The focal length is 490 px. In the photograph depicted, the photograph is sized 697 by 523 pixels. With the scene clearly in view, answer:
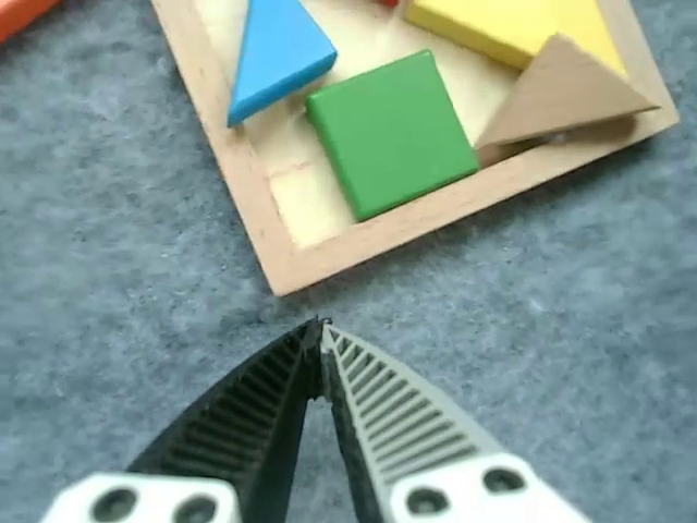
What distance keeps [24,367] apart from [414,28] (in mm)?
134

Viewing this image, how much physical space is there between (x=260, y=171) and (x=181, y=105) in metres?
0.03

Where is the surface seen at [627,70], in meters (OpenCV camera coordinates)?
(0.075, -0.052, 0.133)

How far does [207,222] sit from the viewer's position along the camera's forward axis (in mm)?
129

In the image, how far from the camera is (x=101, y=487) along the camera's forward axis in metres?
0.07

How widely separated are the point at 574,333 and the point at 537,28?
0.08 m

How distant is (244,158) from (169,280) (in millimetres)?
37

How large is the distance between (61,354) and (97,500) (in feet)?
0.22

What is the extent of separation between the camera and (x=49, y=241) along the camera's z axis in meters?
0.12

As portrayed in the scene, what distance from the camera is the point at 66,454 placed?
12.3 centimetres

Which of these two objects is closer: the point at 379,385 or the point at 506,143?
the point at 379,385

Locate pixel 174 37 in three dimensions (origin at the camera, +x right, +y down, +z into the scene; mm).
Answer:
(-43, -55, 122)

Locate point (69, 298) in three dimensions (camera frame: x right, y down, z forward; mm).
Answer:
(-71, 9, 125)

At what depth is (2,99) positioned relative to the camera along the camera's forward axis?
0.414 ft

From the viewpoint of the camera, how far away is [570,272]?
5.39 inches

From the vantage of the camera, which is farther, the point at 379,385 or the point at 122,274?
the point at 122,274

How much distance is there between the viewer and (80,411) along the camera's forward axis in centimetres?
12.4

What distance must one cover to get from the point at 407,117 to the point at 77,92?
8.6 centimetres

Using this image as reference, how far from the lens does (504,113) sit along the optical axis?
0.13 metres

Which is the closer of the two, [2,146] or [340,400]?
[340,400]

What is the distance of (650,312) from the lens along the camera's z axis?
138 millimetres
